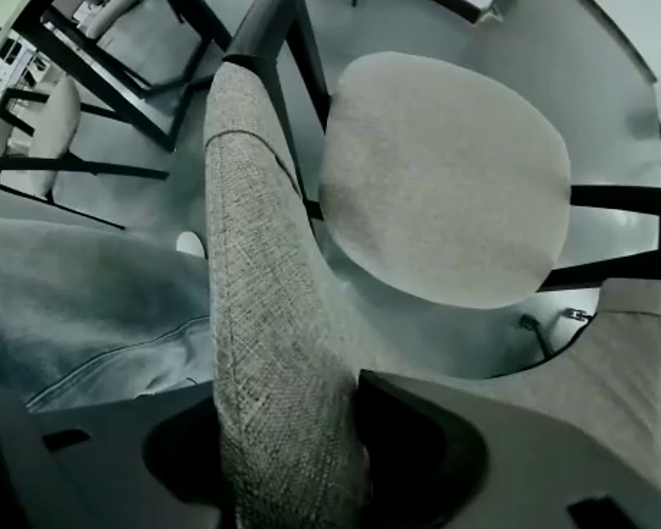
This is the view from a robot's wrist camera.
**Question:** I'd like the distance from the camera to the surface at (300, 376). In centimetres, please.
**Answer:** Approximately 6.7 cm

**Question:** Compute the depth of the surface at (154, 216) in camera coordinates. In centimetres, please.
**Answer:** Approximately 71.7 cm

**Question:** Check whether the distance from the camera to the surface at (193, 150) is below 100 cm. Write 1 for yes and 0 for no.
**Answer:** 1

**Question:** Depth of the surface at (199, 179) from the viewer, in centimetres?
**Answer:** Approximately 70.6 cm

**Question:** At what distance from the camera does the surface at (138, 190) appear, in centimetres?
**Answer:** Approximately 71.4 cm

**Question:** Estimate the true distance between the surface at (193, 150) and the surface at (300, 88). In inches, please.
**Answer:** Approximately 18.8 in

